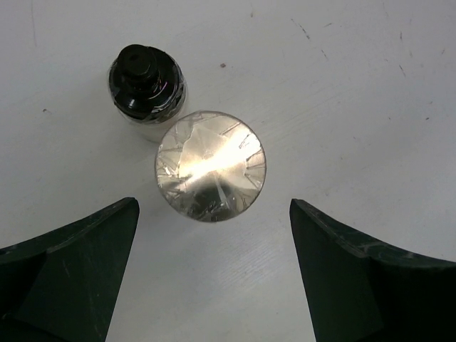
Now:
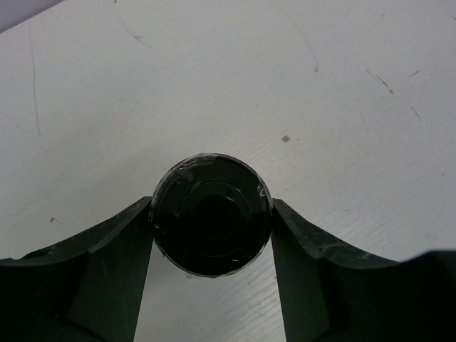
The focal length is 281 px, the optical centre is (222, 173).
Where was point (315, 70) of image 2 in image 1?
[251, 15]
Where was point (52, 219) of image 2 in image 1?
[44, 110]
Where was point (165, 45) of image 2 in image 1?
out of view
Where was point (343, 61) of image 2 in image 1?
[274, 10]
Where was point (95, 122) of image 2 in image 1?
[78, 41]
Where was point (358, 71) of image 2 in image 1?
[285, 19]
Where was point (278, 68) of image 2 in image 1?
[222, 11]
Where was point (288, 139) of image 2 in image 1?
[224, 65]
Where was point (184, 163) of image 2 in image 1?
moved
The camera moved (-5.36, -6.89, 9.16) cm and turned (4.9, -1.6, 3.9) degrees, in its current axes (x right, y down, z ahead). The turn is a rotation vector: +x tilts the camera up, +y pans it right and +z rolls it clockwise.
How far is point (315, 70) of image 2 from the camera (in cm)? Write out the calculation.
In image 1: (251, 15)
Lens distortion: small
Corrected for the turn = (251, 15) rotated by (-4.9, 1.6, -3.9) degrees = (248, 43)
Disparity in x = 248 - 315 = -67 px
Pixels from centre = 248 - 222 = 26 px
Depth = (focal length * move right - pixels from centre * move ahead) / disparity = (281 * (-5.36) - 26 * 9.16) / (-67) = (-1506.16 - 238.16) / (-67) = -1744.32 / (-67) = 26.0 cm
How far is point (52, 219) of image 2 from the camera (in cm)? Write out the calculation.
In image 1: (44, 110)
Lens distortion: small
Corrected for the turn = (44, 110) rotated by (-4.9, 1.6, -3.9) degrees = (54, 147)
Disparity in y = 147 - 219 = -72 px
Pixels from centre = 147 - 173 = -26 px
Depth = (focal length * move down - pixels from centre * move ahead) / disparity = (281 * (-6.89) - (-26) * 9.16) / (-72) = (-1936.09 - (-238.16)) / (-72) = -1697.93 / (-72) = 23.6 cm
